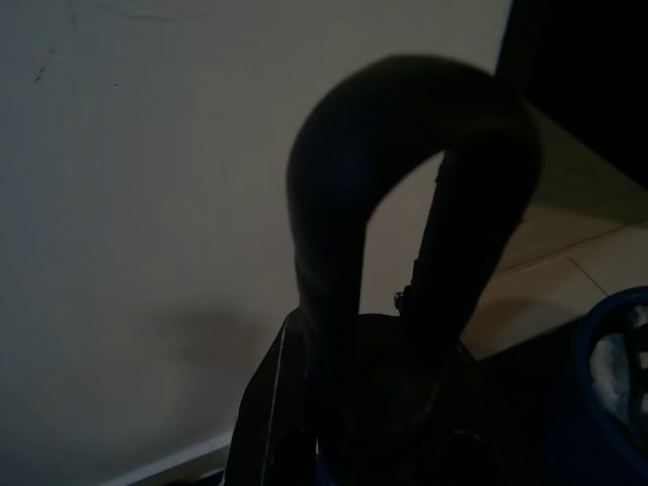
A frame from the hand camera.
depth of pixel (253, 407) - 6.9 centimeters
point-to-point distance pixel (613, 204)–pixel (67, 194) - 104.9 centimeters
distance from camera to pixel (147, 154) - 26.7 centimeters
pixel (609, 219) depth value - 89.1 centimeters
